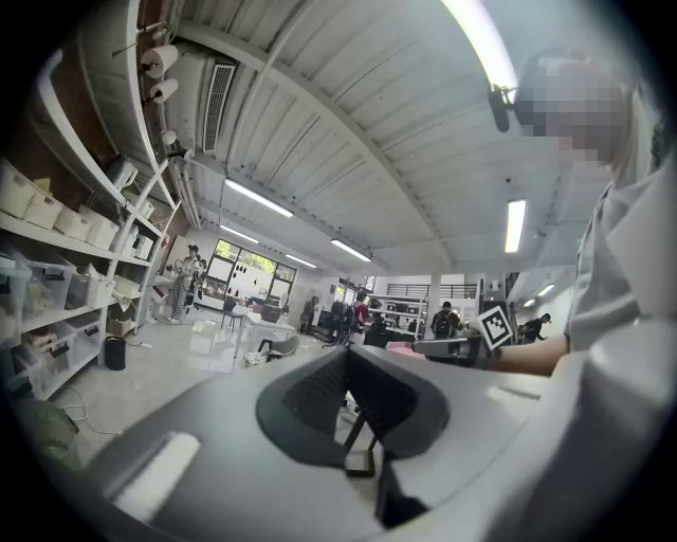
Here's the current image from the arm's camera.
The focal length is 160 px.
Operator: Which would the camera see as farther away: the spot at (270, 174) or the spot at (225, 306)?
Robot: the spot at (225, 306)
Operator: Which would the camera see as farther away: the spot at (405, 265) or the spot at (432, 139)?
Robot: the spot at (405, 265)
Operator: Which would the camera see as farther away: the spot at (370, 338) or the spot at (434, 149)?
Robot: the spot at (370, 338)
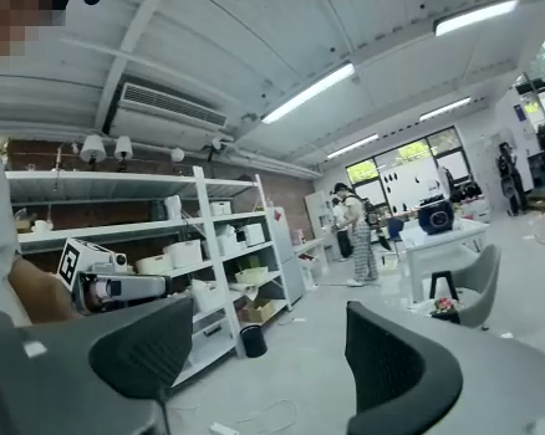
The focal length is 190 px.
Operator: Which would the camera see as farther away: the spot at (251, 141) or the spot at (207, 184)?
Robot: the spot at (251, 141)
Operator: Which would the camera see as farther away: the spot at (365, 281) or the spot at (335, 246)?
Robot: the spot at (335, 246)
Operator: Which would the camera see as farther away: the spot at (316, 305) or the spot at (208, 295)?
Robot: the spot at (316, 305)
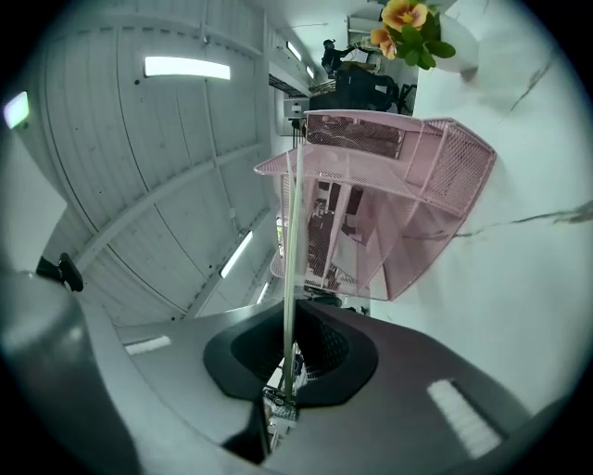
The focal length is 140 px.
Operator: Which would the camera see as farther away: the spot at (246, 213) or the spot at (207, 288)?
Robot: the spot at (246, 213)
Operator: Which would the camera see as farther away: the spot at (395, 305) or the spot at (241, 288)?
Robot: the spot at (241, 288)
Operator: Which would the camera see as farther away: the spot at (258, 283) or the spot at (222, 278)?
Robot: the spot at (258, 283)
